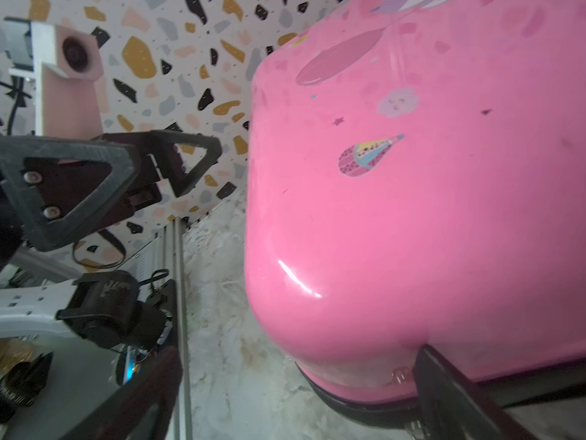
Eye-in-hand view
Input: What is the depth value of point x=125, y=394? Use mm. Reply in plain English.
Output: The distance between the lens and point x=125, y=394 is 71 mm.
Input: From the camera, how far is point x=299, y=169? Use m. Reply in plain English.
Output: Point x=299, y=169 appears at a camera distance of 0.144 m.
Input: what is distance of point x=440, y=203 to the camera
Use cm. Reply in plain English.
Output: From the viewpoint of this photo, point x=440, y=203 is 9.8 cm away.
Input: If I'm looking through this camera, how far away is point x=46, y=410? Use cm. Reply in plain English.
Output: Looking through the camera, point x=46, y=410 is about 48.1 cm away.
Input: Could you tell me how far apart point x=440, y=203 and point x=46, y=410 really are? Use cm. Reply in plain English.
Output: The distance separating point x=440, y=203 and point x=46, y=410 is roughly 73.8 cm.
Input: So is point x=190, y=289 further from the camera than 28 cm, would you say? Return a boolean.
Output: true
